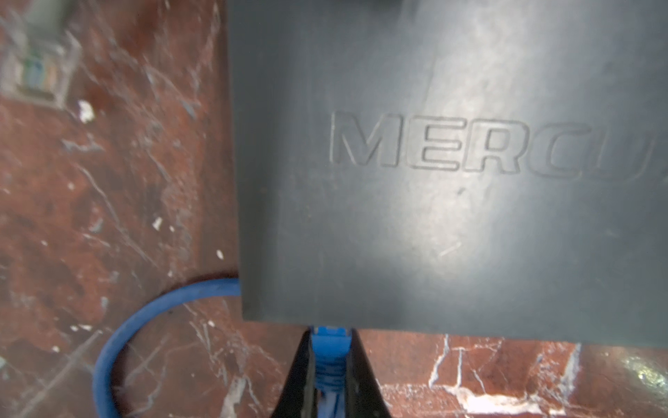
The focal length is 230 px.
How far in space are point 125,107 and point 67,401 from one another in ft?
0.448

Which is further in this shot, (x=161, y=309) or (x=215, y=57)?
(x=161, y=309)

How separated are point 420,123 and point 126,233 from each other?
0.113 m

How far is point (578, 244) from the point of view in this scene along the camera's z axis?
68 millimetres

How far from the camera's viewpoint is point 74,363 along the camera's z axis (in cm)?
10.7

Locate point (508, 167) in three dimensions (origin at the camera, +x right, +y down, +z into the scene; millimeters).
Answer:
(48, -10, 63)

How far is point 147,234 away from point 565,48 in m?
0.142

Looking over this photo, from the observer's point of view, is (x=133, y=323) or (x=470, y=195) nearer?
(x=470, y=195)

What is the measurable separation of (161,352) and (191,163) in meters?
0.082

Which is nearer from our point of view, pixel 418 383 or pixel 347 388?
pixel 347 388

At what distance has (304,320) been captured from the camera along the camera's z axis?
6.7 centimetres

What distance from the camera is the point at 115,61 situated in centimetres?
7.7

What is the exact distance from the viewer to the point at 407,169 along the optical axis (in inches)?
2.54

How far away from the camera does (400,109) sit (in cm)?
6.1

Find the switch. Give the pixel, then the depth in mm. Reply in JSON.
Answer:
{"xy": [433, 188], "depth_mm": 65}

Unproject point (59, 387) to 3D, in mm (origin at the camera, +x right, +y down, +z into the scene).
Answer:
(-130, 80, 111)

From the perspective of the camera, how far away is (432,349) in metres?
0.100

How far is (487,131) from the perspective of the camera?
6.1 cm

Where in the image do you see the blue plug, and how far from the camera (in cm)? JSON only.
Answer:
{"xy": [329, 349], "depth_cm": 7.9}

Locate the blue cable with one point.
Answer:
[119, 344]
